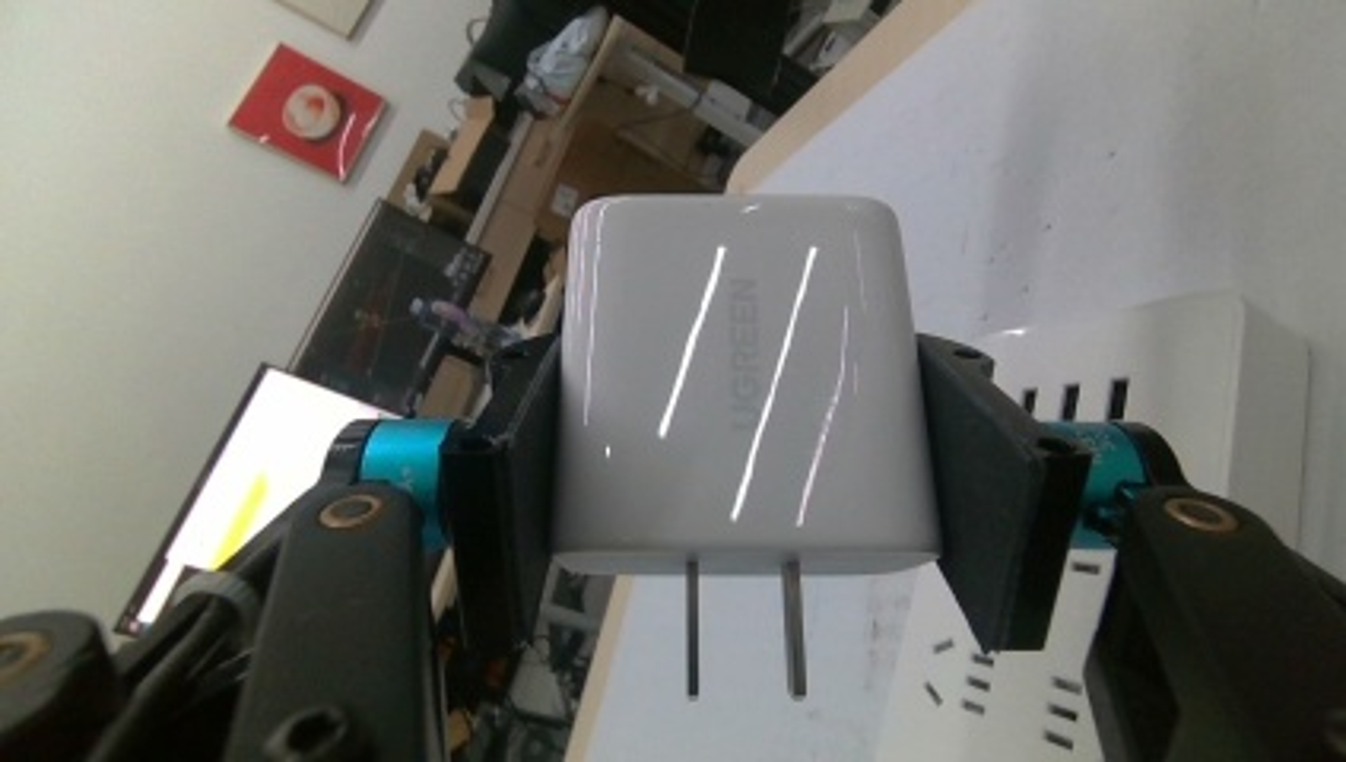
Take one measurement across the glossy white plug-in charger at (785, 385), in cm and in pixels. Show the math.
Actual span: about 4.2 cm
Edges: (563, 385), (919, 385)
Apparent span = 919 - 563 = 356 px
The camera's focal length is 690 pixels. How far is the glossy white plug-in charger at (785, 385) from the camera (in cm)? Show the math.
Depth = focal length * actual span / apparent span = 690 * 4.2 / 356 = 8.1 cm
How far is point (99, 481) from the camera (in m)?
2.68
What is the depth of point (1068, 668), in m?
0.17
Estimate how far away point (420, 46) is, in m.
3.36
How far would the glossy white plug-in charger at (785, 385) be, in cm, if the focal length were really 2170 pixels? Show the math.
Depth = focal length * actual span / apparent span = 2170 * 4.2 / 356 = 25.6 cm
